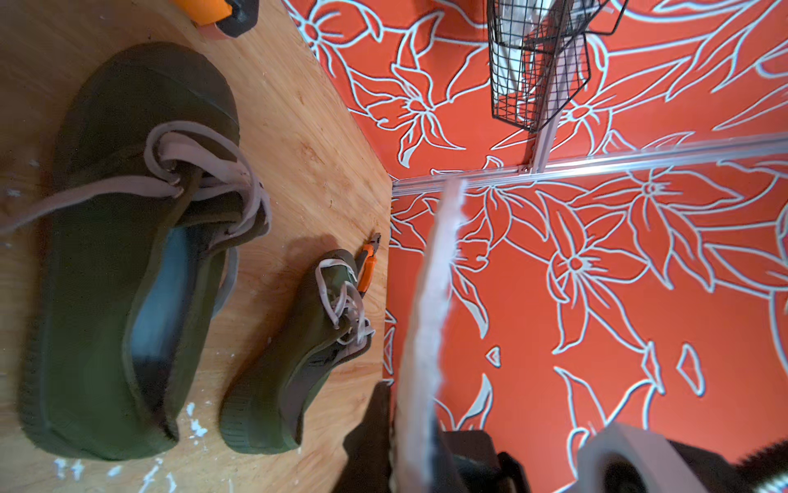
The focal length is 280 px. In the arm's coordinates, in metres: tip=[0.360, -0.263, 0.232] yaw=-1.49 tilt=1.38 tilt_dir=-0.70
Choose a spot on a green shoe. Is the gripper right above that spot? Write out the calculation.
Green shoe: pixel (157, 199)
Going straight down, the gripper lands at: (91, 377)
Gap right in the image ≈ -0.002 m
Gap up in the image ≈ 0.087 m
Image right, in the arm's axes = (cos(yaw), sin(yaw)) = (cos(-1.49), sin(-1.49)) = (0.081, -0.997)
Image up, in the arm's axes = (-sin(yaw), cos(yaw)) = (0.997, 0.081)
Move = gap right × image right + gap up × image up = -0.002 × (0.081, -0.997) + 0.087 × (0.997, 0.081) = (0.087, 0.009) m
Target = tip + move = (0.360, -0.263) + (0.087, 0.009) = (0.447, -0.254) m
Length of the move = √(0.087² + 0.009²) = 0.087 m
Lined up (within 0.02 m)? 0.087 ≥ 0.02, so no
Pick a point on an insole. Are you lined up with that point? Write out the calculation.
Insole: pixel (157, 327)
Going straight down, the gripper lands at: (91, 377)
Gap right in the image ≈ 0.026 m
Gap up in the image ≈ 0.023 m
Image right, in the arm's axes = (cos(yaw), sin(yaw)) = (cos(-1.49), sin(-1.49)) = (0.081, -0.997)
Image up, in the arm's axes = (-sin(yaw), cos(yaw)) = (0.997, 0.081)
Move = gap right × image right + gap up × image up = 0.026 × (0.081, -0.997) + 0.023 × (0.997, 0.081) = (0.025, -0.024) m
Target = tip + move = (0.360, -0.263) + (0.025, -0.024) = (0.385, -0.287) m
Length of the move = √(0.025² + (-0.024)²) = 0.035 m
Lined up (within 0.02 m)? 0.035 ≥ 0.02, so no
